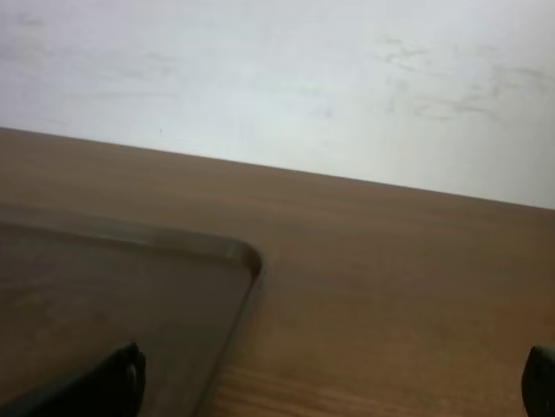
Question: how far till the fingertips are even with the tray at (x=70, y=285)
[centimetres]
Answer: roughly 22.1 centimetres

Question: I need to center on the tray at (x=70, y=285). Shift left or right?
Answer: left

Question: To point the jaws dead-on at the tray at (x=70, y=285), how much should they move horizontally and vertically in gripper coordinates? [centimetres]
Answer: left: 23.5 centimetres; down: 12.9 centimetres

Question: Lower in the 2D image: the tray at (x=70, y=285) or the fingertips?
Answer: the fingertips

